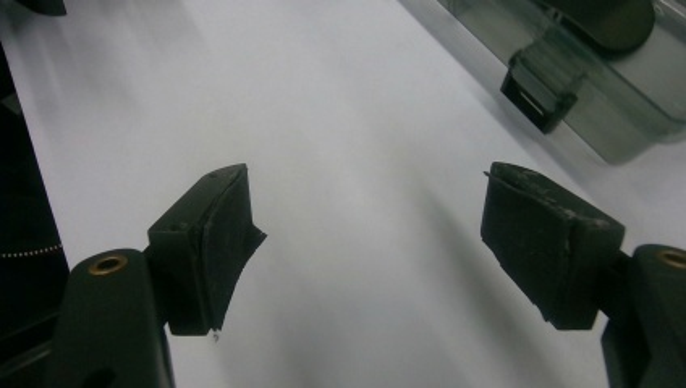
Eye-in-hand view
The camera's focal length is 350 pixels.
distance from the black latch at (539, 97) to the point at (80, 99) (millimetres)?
258 mm.

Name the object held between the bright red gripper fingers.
The gripper fingers are black, not red, and nothing is held between them.

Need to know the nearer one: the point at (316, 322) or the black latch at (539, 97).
The black latch at (539, 97).

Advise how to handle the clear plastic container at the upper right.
Grip it gently by its sides, without squeezing hard.

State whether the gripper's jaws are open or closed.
Open

